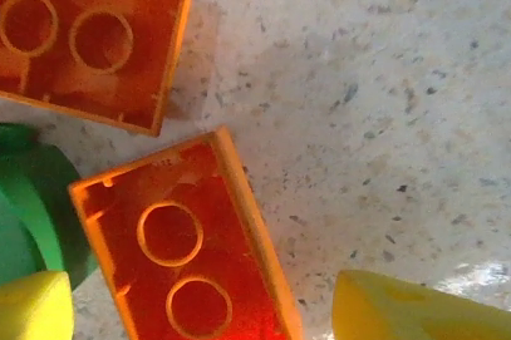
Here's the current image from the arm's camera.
Query: In the camera image, is it false that the longer orange brick located at (35,26) isn't on the small orange brick located at (186,281)'s left?
(A) yes
(B) no
Result: (A)
Query: To carry the longer orange brick located at (35,26) over to the small orange brick located at (186,281), should the arm head toward the right side of the frame?
(A) yes
(B) no
Result: (A)
Query: Suppose the gripper picks items starting from the bottom of the frame and working up. Which of the small orange brick located at (186,281) or the longer orange brick located at (35,26) does it pick first?
(A) the small orange brick
(B) the longer orange brick
Result: (A)
